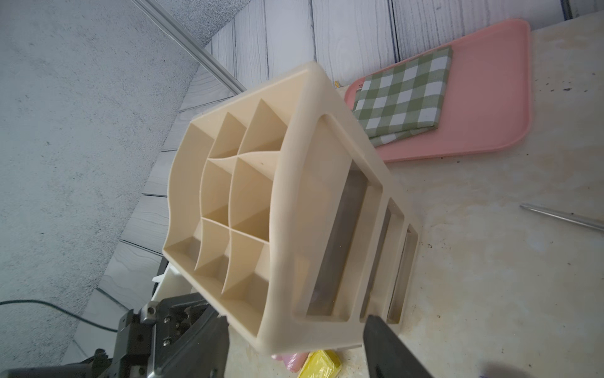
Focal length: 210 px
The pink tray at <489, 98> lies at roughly 31 cm from the camera.
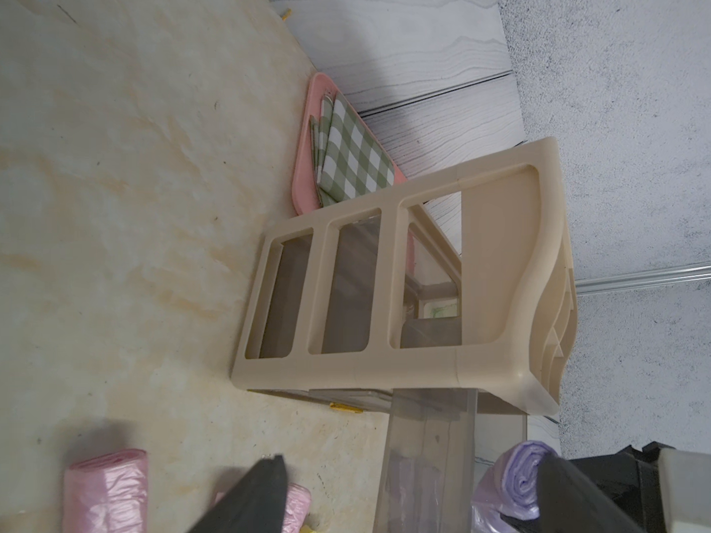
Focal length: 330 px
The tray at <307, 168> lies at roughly 44 cm from the camera.
